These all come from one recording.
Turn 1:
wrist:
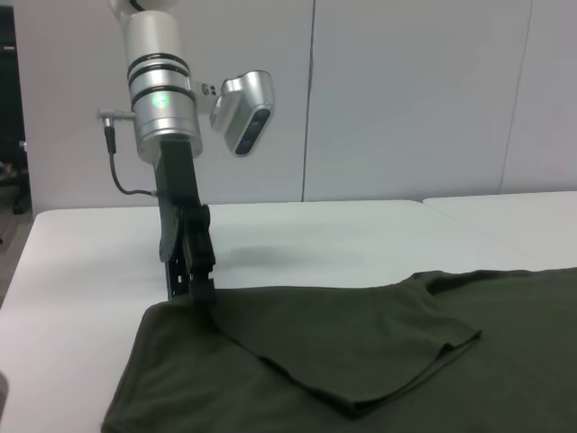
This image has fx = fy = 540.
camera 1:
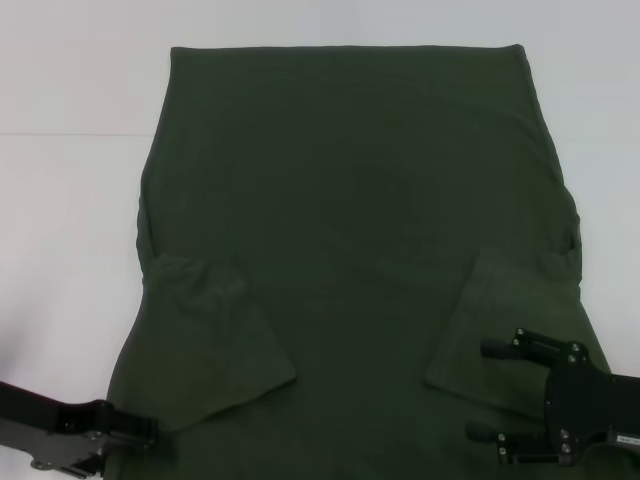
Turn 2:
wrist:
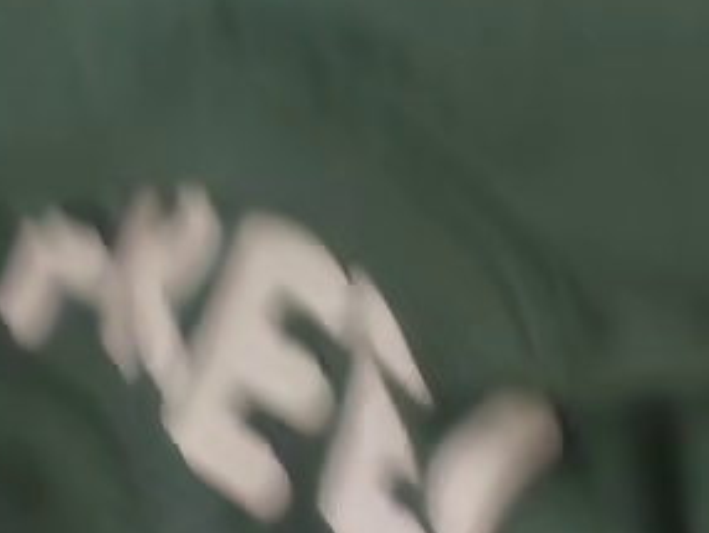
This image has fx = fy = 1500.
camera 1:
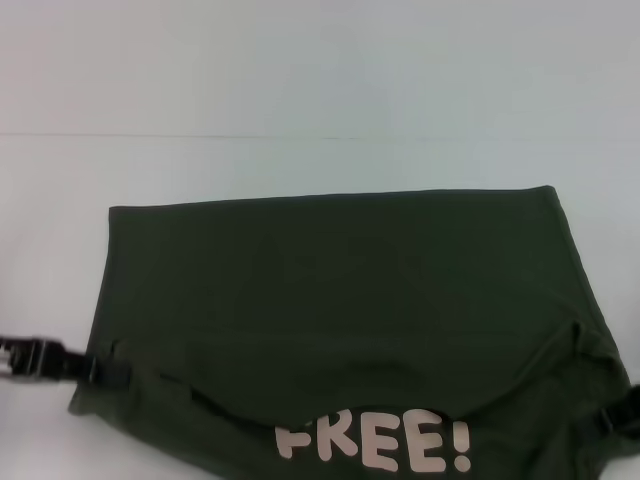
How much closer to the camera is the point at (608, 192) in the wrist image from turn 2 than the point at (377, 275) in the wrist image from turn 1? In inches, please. 13.1 in
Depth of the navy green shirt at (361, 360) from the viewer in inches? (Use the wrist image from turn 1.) 16.6 in
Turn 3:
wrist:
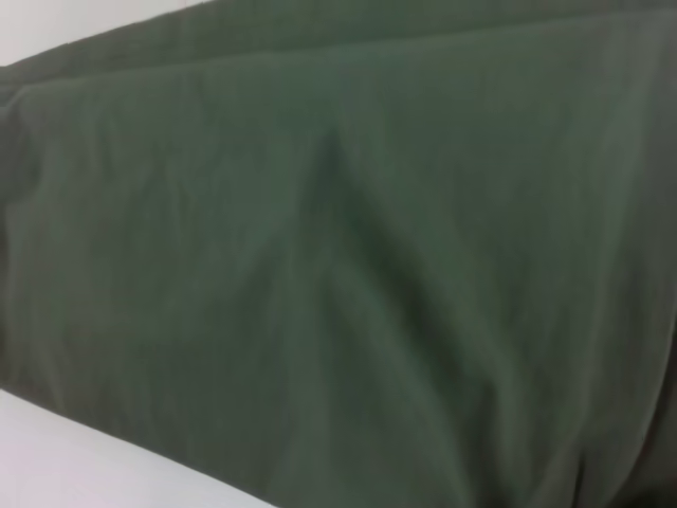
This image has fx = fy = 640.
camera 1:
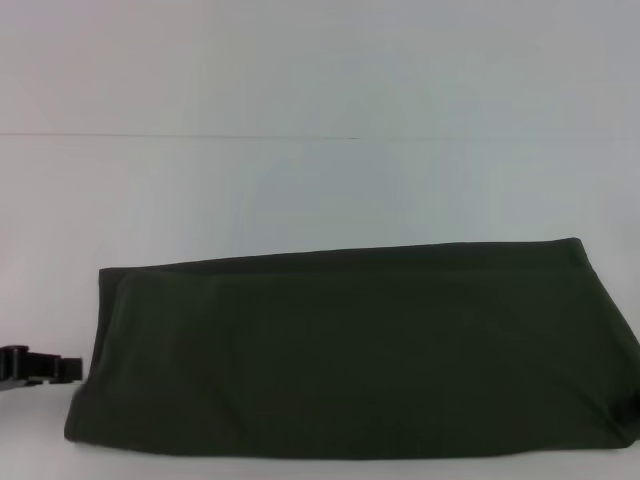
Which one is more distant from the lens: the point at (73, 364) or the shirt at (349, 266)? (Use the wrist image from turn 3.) The point at (73, 364)
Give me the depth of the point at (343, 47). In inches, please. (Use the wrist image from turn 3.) 11.6 in
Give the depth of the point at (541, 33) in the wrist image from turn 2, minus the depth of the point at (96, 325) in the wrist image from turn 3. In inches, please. -2.6 in
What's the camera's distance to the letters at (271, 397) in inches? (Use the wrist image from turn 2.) 13.2 in
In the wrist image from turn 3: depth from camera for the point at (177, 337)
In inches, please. 12.7 in
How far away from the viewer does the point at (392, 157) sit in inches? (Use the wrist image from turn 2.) 12.6 in
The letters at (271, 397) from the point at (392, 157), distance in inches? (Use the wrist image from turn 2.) 2.4 in
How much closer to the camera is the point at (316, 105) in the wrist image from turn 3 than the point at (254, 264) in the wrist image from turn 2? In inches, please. 2.0 in
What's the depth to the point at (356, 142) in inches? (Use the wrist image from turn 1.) 35.8 in
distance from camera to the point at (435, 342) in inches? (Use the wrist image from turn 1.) 17.8 in
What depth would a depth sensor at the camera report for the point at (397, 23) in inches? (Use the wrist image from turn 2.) 12.7 in
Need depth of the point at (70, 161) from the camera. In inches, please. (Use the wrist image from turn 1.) 31.1 in
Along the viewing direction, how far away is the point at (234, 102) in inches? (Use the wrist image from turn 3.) 12.8 in
